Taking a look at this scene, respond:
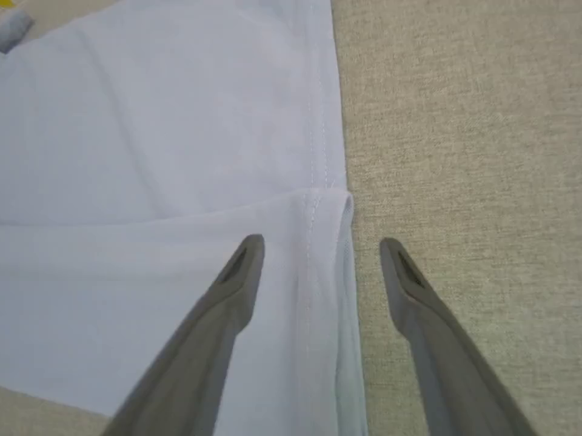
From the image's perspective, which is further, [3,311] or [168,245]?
[3,311]

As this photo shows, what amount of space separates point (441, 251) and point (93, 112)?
0.760 ft

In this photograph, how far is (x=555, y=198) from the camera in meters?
0.110

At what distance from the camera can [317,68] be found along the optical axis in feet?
0.502

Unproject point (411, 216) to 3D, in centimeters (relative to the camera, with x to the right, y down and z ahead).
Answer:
(5.2, -0.1, 12.5)

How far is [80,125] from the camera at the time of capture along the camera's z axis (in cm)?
20.9

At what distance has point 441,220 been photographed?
0.121 metres

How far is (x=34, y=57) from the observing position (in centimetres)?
24.8

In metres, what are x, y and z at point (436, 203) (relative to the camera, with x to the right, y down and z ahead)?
(0.062, -0.006, 0.123)

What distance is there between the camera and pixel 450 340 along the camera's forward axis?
71 mm

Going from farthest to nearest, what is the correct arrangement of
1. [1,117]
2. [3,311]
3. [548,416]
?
[1,117] > [3,311] > [548,416]

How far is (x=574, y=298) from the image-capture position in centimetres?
10.6

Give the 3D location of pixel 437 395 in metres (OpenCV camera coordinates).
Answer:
(0.033, 0.041, 0.065)

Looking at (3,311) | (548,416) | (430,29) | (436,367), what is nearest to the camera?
(436,367)

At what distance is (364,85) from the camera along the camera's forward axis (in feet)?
0.466

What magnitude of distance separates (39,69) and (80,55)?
0.153 feet

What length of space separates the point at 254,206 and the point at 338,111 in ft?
0.205

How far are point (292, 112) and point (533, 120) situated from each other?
0.107m

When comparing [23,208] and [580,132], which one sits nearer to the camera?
[580,132]

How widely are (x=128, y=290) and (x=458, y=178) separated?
0.177m

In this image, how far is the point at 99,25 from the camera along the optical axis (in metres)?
0.224

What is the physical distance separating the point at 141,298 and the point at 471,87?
19.4 centimetres
